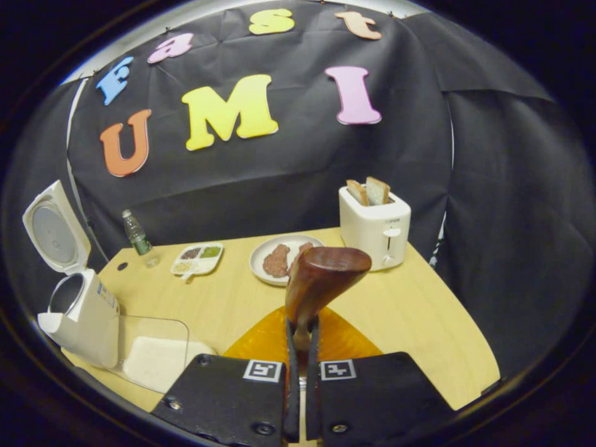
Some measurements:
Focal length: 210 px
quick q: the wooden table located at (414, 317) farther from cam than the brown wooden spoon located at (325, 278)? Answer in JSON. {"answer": true}
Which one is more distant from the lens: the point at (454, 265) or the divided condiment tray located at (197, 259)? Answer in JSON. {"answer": "point at (454, 265)"}
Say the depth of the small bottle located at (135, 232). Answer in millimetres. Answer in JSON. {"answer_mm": 481}
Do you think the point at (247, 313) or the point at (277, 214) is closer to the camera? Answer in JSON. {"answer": "point at (247, 313)"}
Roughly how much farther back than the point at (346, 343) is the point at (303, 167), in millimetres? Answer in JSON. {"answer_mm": 608}
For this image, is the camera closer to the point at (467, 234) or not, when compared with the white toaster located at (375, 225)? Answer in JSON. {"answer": false}
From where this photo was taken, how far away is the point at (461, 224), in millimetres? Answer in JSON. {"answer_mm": 663}
